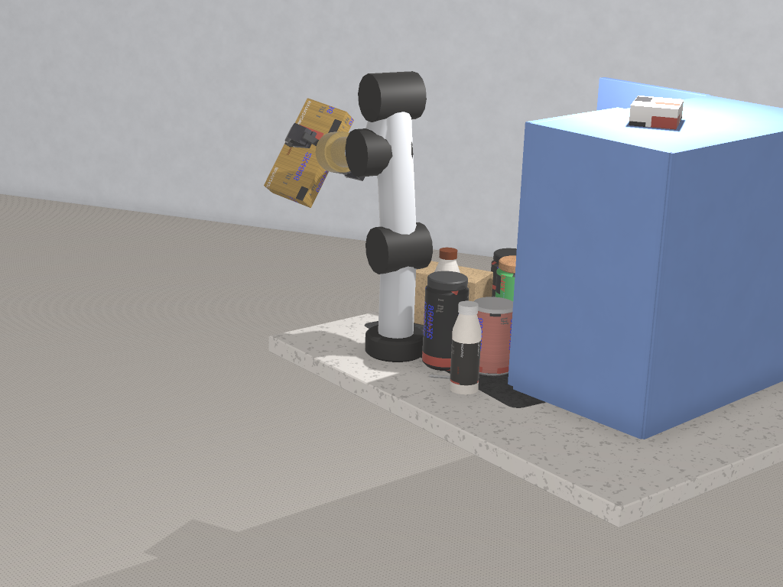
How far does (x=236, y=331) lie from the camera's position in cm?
424.2

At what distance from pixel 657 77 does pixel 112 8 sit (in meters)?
2.100

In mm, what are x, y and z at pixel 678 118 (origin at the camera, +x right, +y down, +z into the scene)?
(420, -257, 2029)

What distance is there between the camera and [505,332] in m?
2.173

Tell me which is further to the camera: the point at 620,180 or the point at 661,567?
the point at 661,567

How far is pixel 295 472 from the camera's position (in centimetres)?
330.4

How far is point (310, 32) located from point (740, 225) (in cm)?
331.0

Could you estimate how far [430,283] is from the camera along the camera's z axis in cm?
217.9

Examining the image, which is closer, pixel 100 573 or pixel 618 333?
pixel 618 333

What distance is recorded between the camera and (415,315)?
2.419 m

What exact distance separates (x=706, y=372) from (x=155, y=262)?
313.8cm

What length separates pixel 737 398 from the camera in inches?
83.98

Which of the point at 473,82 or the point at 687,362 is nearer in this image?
the point at 687,362

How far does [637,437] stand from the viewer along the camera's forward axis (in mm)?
1982

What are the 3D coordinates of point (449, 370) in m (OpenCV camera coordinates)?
(0.092, 0.122, 2.209)

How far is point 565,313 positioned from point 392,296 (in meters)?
0.315

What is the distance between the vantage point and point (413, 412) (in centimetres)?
206.8
